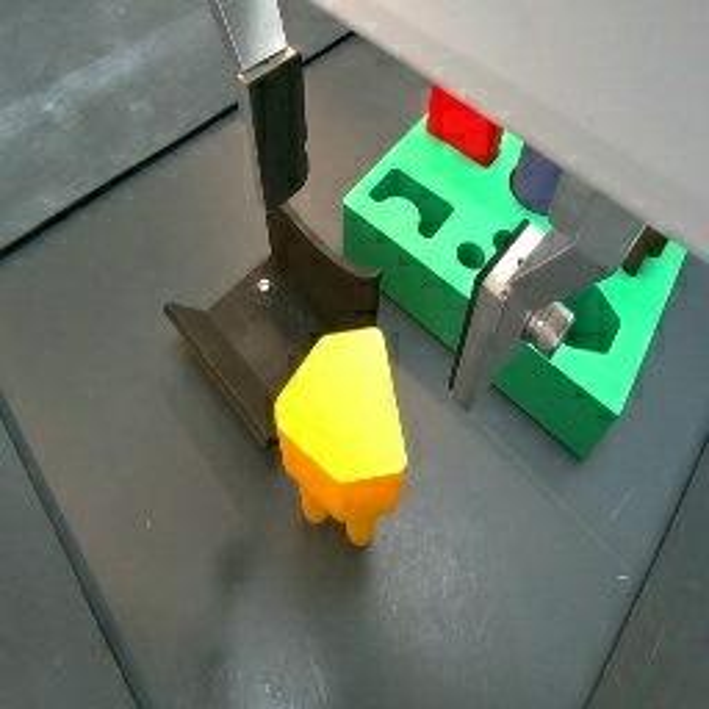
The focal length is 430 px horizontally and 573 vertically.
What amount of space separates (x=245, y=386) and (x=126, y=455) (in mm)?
93

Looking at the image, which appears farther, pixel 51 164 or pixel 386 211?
pixel 51 164

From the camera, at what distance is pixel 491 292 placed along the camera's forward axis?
11.1 centimetres

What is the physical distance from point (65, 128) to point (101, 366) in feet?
0.65

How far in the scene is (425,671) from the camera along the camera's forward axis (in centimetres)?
24.8

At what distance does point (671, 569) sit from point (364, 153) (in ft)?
1.21

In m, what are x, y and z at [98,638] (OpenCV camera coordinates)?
(-0.141, 0.121, 0.242)

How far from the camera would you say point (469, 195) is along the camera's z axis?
354mm

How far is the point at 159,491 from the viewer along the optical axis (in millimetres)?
294

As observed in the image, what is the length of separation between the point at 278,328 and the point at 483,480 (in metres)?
0.18

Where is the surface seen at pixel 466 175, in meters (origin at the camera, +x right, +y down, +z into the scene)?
(0.102, -0.114, 0.365)

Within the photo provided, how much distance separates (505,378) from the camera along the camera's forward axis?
31.9cm

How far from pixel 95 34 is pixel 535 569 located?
518 mm

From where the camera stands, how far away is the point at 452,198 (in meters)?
0.35

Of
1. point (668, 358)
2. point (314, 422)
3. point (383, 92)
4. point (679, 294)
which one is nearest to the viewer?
point (314, 422)

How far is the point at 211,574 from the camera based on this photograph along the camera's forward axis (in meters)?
0.27

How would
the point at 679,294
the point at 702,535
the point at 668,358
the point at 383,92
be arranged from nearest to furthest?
the point at 702,535 → the point at 668,358 → the point at 679,294 → the point at 383,92

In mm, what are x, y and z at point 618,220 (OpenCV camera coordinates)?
(52, -19, 82)

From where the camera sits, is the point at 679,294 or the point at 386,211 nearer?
the point at 386,211

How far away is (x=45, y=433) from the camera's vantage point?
12.25 inches

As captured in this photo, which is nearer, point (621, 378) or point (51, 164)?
point (621, 378)

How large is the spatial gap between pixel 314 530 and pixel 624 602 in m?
0.20

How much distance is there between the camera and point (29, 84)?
39.3cm
